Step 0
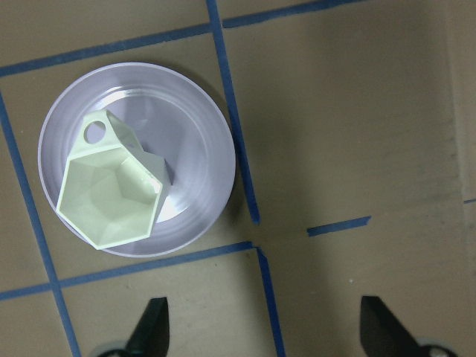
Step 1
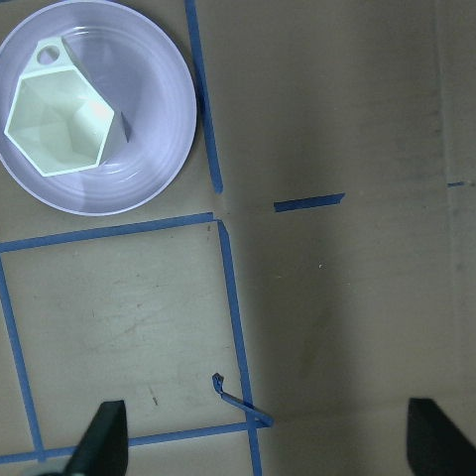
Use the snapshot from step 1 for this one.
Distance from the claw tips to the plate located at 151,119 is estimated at fourteen inches.
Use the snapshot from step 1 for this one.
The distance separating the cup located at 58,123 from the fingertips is fifteen inches.
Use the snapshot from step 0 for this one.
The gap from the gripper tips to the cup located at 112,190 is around ten inches.
